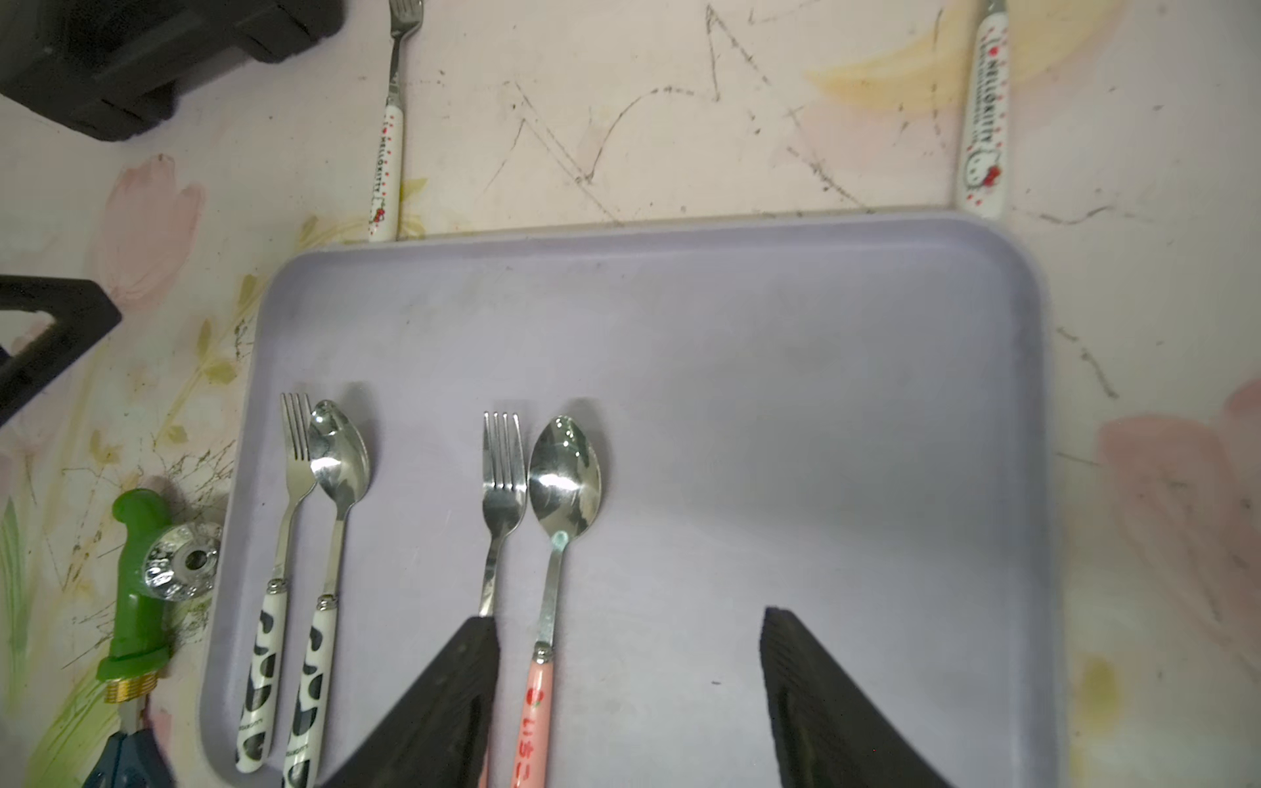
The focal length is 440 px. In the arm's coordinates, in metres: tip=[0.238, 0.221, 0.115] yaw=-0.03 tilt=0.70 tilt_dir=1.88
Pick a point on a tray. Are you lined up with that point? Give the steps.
Tray: pixel (798, 379)
Spot straight below the gripper: (690, 557)
Offset right in the picture ≈ 0.048 m
Offset up in the picture ≈ 0.069 m
Picture right, in the arm's axes = (cos(yaw), sin(yaw)) = (cos(-0.03), sin(-0.03)) = (1.000, -0.030)
Picture up, in the arm's axes = (-sin(yaw), cos(yaw)) = (0.030, 1.000)
Move = offset right * picture right + offset up * picture up = 0.048 * (1.000, -0.030) + 0.069 * (0.030, 1.000) = (0.050, 0.068) m
Goal = tip + move = (0.238, 0.221) + (0.050, 0.068) = (0.288, 0.289) m
Distance to move = sqrt(0.050^2 + 0.068^2) = 0.084 m
Lined up (within 0.02 m)? 0.084 >= 0.02, so no
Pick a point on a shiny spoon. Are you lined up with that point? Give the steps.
Shiny spoon: pixel (562, 461)
Spot straight below the gripper: (690, 557)
Offset right in the picture ≈ -0.053 m
Offset up in the picture ≈ 0.037 m
Picture right, in the arm's axes = (cos(yaw), sin(yaw)) = (cos(-0.03), sin(-0.03)) = (1.000, -0.030)
Picture up, in the arm's axes = (-sin(yaw), cos(yaw)) = (0.030, 1.000)
Move = offset right * picture right + offset up * picture up = -0.053 * (1.000, -0.030) + 0.037 * (0.030, 1.000) = (-0.052, 0.039) m
Goal = tip + move = (0.238, 0.221) + (-0.052, 0.039) = (0.186, 0.260) m
Distance to move = sqrt((-0.052)^2 + 0.039^2) = 0.065 m
Lined up (within 0.02 m)? 0.065 >= 0.02, so no
